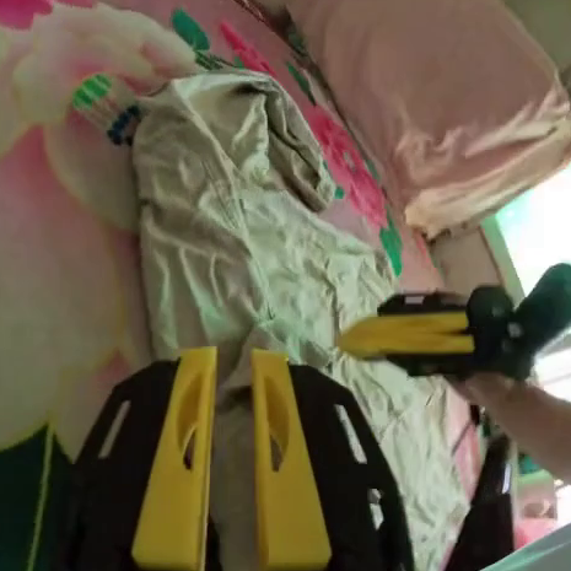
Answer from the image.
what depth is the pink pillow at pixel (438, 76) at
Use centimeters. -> about 101.5 centimeters
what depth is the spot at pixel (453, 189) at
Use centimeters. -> about 112.5 centimeters
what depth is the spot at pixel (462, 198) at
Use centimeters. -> about 119.2 centimeters
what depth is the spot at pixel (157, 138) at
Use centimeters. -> about 27.5 centimeters
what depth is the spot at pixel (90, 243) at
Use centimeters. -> about 20.9 centimeters
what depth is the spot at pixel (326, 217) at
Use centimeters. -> about 58.2 centimeters
